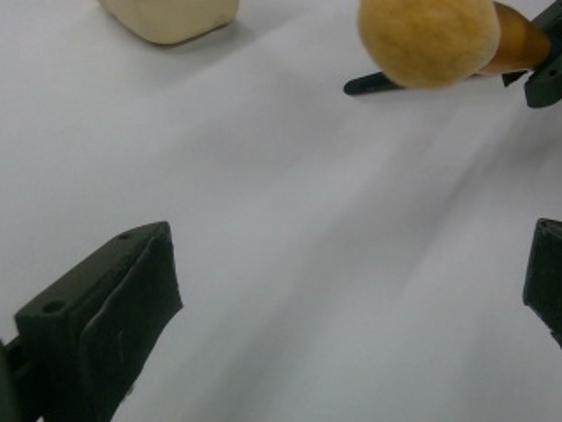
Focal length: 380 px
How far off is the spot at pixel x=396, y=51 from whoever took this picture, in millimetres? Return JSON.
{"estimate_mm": 125}

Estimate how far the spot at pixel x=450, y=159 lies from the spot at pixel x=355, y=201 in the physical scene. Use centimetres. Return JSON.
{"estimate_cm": 7.9}

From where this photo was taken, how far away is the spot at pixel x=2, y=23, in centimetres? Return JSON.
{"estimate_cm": 26.1}

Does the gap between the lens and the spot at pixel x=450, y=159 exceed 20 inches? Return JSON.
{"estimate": false}

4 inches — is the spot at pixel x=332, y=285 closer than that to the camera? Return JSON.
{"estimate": false}

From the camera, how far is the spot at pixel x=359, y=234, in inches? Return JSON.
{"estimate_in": 7.8}

